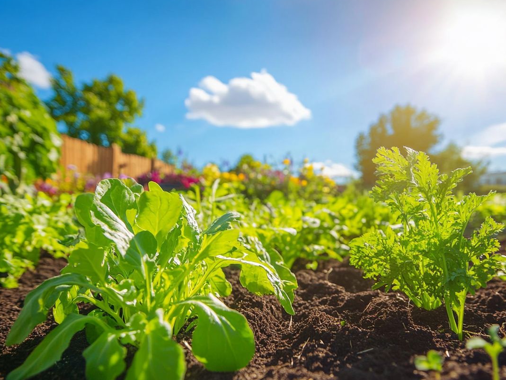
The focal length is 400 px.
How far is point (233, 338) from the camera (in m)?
0.335
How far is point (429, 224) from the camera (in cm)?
41.2
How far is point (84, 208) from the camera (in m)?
0.398
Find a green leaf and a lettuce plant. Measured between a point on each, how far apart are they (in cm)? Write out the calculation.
Green leaf: at (49, 348), depth ≈ 32.7 cm
Lettuce plant: at (148, 293), depth ≈ 35.4 cm
Difference in the image plane ≈ 8.2 cm
Depth difference = 35.4 − 32.7 = 2.7 cm
Straight-line distance = √(difference in the image plane² + depth difference²) = √(8.2² + 2.7²) = 8.6 cm
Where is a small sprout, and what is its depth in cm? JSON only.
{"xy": [495, 349], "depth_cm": 28.1}
